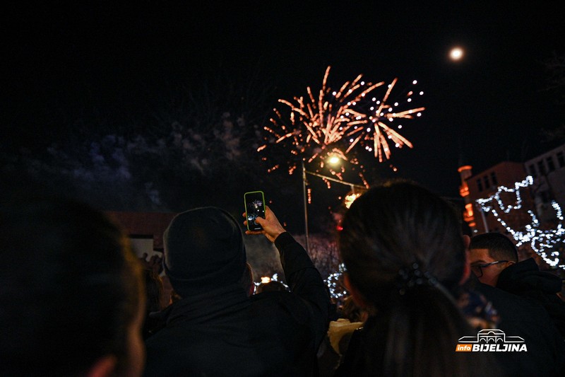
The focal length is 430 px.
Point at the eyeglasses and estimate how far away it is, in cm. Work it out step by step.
Position in the image: (481, 267)
Opposite edges: (472, 271), (507, 260)
Span in pixels = √((507 − 472)² + (271 − 260)²) = 37 px
True span ≈ 13.4 cm
Distance = focal length × true span ÷ span in pixels = 430 × 13.4 ÷ 37 = 155.7 cm
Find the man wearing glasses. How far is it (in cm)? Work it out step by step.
Position in the image: (491, 256)
Opposite edges: (480, 281), (500, 233)
Span in pixels = √((500 − 480)² + (281 − 233)²) = 52 px
True span ≈ 19.6 cm
Distance = focal length × true span ÷ span in pixels = 430 × 19.6 ÷ 52 = 162.1 cm
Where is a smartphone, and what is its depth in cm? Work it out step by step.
Position in the image: (254, 209)
Opposite edges: (253, 230), (254, 191)
Span in pixels = √((254 − 253)² + (230 − 191)²) = 39 px
True span ≈ 14.1 cm
Distance = focal length × true span ÷ span in pixels = 430 × 14.1 ÷ 39 = 155.5 cm
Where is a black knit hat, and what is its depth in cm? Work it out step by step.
Position in the image: (203, 251)
Opposite edges: (185, 296), (220, 209)
Span in pixels = √((220 − 185)² + (296 − 209)²) = 94 px
True span ≈ 22.1 cm
Distance = focal length × true span ÷ span in pixels = 430 × 22.1 ÷ 94 = 101.1 cm
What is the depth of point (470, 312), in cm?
86.3
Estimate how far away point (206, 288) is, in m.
1.004
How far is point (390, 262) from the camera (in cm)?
89.3
